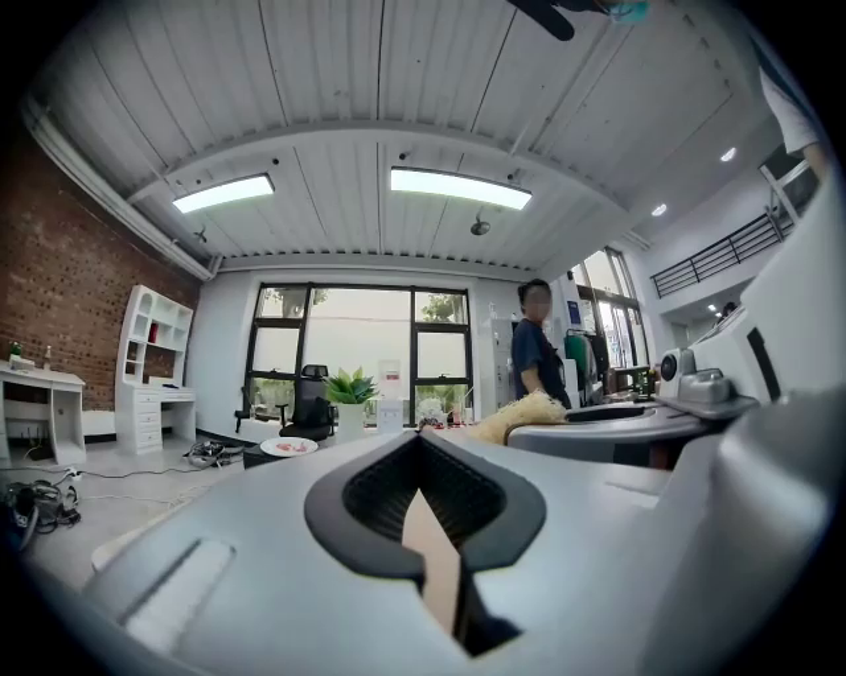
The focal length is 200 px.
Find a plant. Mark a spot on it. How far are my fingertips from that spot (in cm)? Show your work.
Where the fingertips would meet: pixel (430, 425), depth ≈ 11.0 cm
Plant: pixel (345, 388), depth ≈ 49.7 cm
Forward = object depth − fingertip depth = 49.7 − 11.0 = 38.7 cm
Right of the fingertips ≈ -19.5 cm
Down from the fingertips ≈ 9.1 cm
Total distance = √(forward² + right² + down²) = √(38.7² + (-19.5)² + 9.1²) = 44.3 cm
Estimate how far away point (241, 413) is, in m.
2.220
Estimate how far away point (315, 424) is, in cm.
208.9
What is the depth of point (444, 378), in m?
2.955
